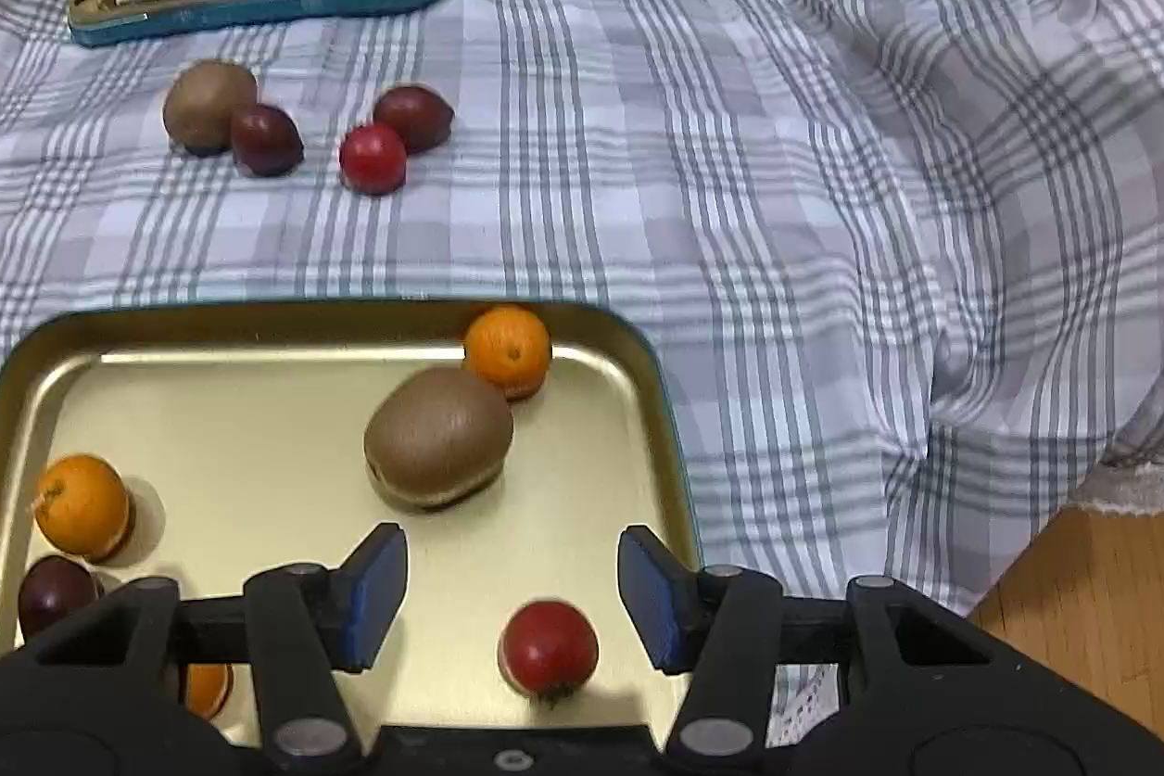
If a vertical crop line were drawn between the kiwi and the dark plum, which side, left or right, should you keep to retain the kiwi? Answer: right
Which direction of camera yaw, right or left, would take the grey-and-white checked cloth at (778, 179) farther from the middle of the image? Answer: left
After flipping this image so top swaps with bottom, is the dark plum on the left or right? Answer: left
